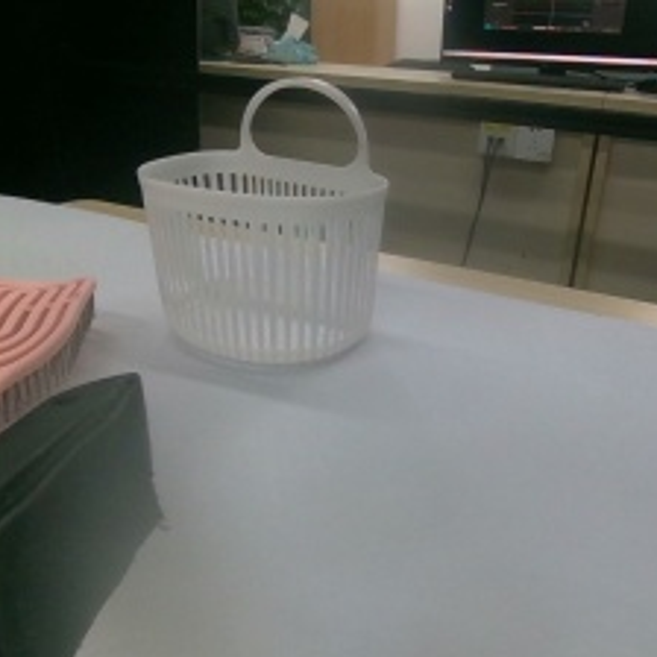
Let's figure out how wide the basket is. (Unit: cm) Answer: It measures about 12.5 cm.
